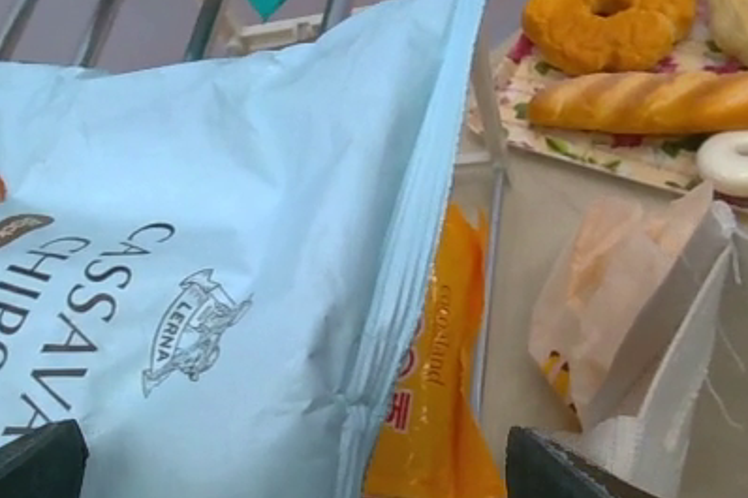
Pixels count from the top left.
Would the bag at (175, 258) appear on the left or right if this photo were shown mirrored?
right

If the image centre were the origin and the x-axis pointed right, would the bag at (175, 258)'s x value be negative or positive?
negative

